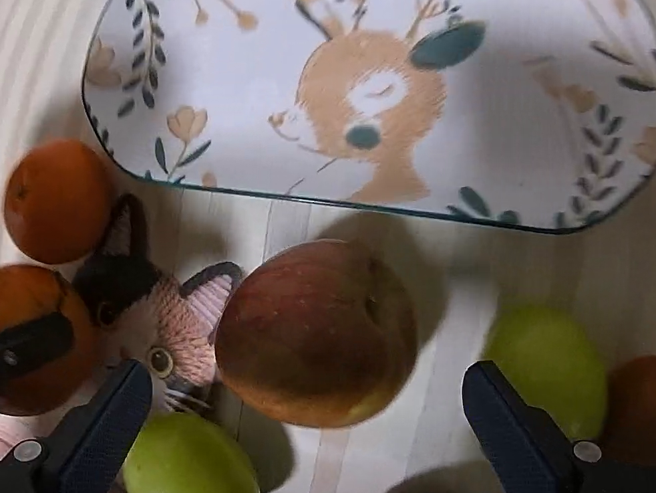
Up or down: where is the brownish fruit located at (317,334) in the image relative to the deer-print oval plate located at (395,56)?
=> Down
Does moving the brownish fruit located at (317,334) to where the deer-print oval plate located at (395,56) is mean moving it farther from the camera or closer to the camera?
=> Farther
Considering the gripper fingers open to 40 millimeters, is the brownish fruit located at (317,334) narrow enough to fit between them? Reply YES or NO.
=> NO
